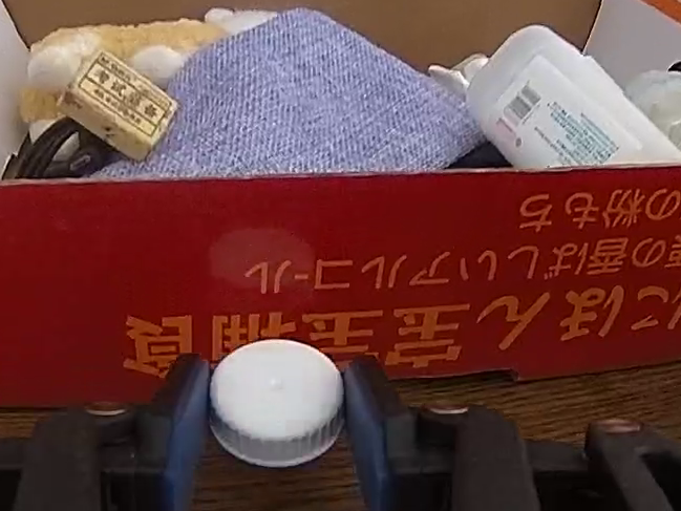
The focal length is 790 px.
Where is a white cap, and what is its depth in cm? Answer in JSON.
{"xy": [276, 396], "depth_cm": 12.9}
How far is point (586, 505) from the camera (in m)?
0.09
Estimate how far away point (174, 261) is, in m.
0.17
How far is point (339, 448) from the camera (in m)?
0.19
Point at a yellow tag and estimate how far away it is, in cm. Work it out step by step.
Location: (130, 111)
Endpoints: (78, 76), (161, 135)
Apparent size = √((161 - 78)² + (135 - 76)²) = 102 px
Actual size ≈ 3.1 cm
Depth = focal length × actual size / apparent size = 790 × 3.1 / 102 = 24.0 cm
